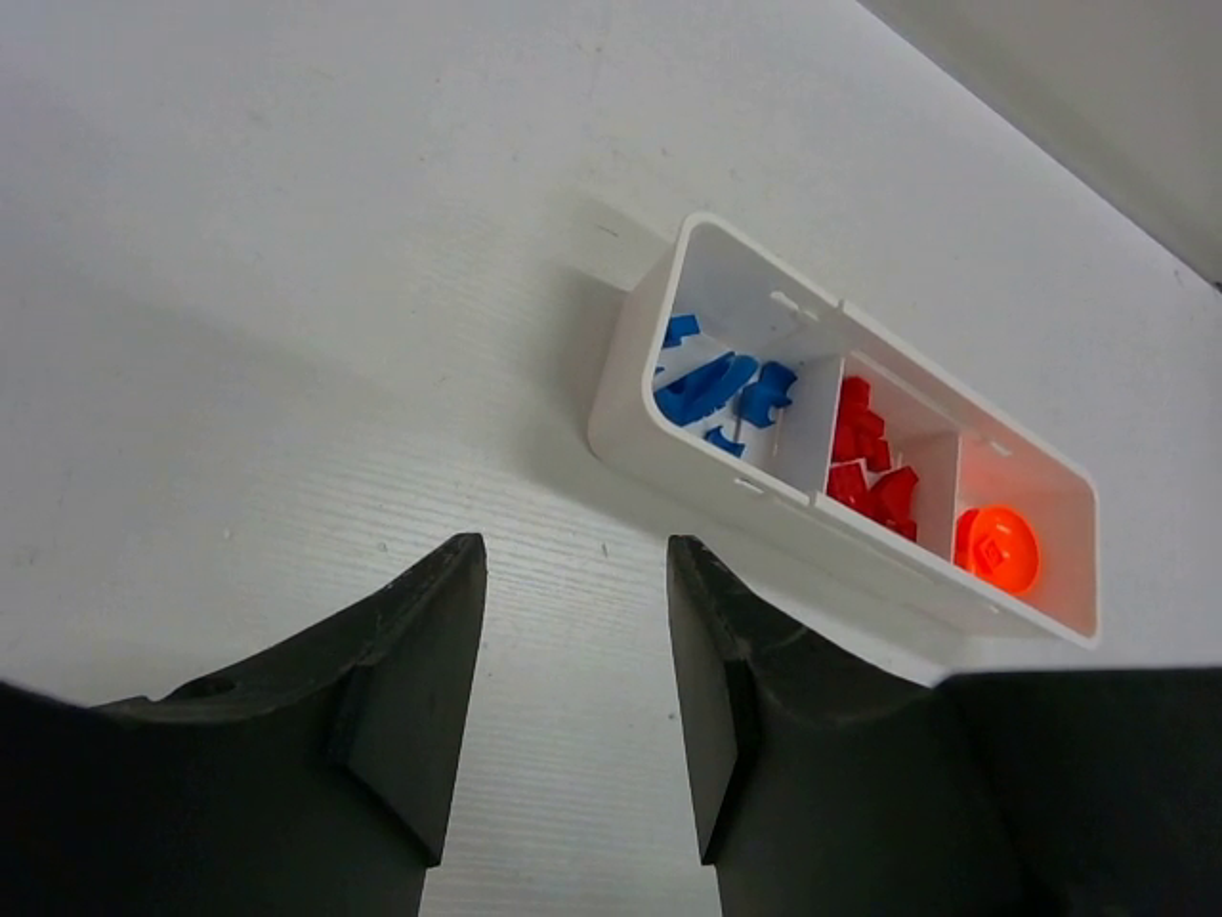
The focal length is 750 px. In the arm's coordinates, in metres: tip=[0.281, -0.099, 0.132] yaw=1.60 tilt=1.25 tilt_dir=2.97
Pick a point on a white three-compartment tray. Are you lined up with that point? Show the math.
White three-compartment tray: at (757, 306)
Where the gripper would land if it went straight down: (406, 619)
Error right in the picture ≈ 0.137 m
Error up in the picture ≈ 0.141 m
Picture right, in the arm's axes = (cos(yaw), sin(yaw)) = (cos(1.60), sin(1.60)) = (-0.029, 1.000)
Picture up, in the arm's axes = (-sin(yaw), cos(yaw)) = (-1.000, -0.029)
Move = error right · picture right + error up · picture up = 0.137 · (-0.029, 1.000) + 0.141 · (-1.000, -0.029) = (-0.145, 0.133) m
New position = tip + move = (0.281, -0.099) + (-0.145, 0.133) = (0.136, 0.034) m
Length of the move = √((-0.145)² + 0.133²) = 0.197 m
Lined up (within 0.02 m)? 0.197 ≥ 0.02, so no
